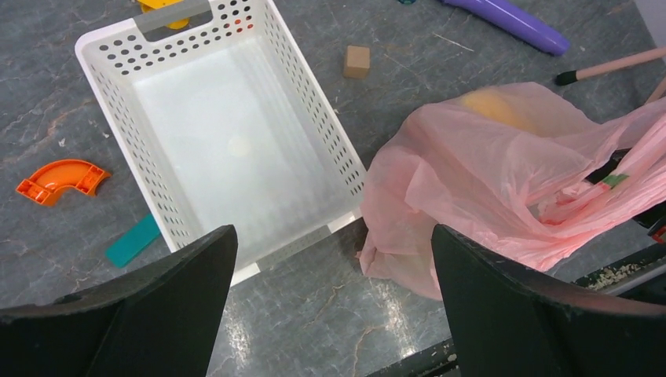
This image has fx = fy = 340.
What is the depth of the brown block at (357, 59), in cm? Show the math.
Actual size ≈ 4.1 cm
Opposite edges: (355, 78), (359, 46)
Size in pixels = √((359 - 355)² + (78 - 46)²) = 32 px
Distance from the camera = focal length · actual size / size in pixels = 340 · 4.1 / 32 = 43.6 cm
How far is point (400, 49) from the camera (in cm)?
49.5
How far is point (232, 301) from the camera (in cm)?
39.8
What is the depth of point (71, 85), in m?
0.410
